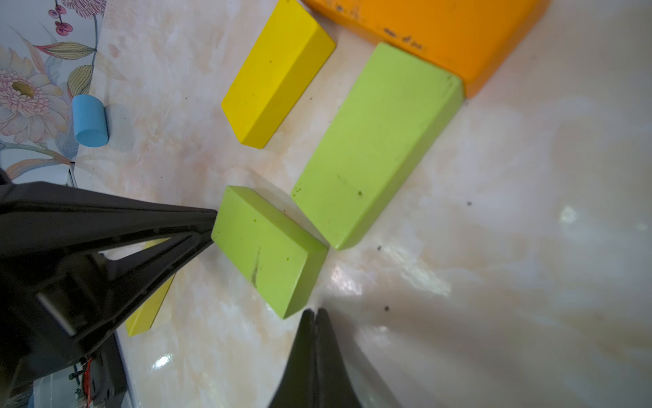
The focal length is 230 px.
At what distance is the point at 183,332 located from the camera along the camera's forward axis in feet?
0.534

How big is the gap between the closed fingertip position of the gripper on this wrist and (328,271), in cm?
2.1

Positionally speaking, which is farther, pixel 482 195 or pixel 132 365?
pixel 132 365

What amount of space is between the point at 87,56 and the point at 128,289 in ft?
1.538

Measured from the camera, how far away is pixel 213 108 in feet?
0.513

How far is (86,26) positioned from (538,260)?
23.05 inches

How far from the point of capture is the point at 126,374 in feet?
0.716

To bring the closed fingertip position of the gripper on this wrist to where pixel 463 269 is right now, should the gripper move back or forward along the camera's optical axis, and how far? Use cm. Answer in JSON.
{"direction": "back", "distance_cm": 2.4}

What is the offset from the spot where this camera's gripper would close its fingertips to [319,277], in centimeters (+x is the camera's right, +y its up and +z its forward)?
(-0.1, 1.8, 0.6)

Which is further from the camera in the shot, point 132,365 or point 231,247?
point 132,365

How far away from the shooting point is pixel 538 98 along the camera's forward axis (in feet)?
0.209

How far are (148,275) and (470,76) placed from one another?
15.4 cm

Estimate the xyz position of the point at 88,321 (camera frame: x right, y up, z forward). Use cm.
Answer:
(-9.6, -4.8, 9.5)

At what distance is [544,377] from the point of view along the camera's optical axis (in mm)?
60

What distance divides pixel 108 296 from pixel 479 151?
6.36 inches

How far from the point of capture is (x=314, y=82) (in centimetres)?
10.8

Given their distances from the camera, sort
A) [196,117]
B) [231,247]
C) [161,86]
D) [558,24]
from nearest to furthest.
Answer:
[558,24] → [231,247] → [196,117] → [161,86]

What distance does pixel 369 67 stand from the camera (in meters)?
0.077

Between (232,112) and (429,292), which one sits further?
(232,112)

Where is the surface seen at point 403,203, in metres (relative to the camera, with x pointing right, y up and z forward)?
(0.030, -0.002, 0.083)

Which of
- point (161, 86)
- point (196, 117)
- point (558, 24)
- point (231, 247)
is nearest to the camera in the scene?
point (558, 24)

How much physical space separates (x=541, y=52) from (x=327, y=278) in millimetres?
98

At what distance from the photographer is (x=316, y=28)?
0.298 feet

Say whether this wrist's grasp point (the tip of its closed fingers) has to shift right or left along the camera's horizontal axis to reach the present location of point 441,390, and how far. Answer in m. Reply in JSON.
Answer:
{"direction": "right", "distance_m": 0.039}

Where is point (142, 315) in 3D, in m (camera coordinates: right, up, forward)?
(-0.138, -0.086, 0.178)

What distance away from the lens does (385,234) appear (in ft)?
0.281

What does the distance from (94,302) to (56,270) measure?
0.025 metres
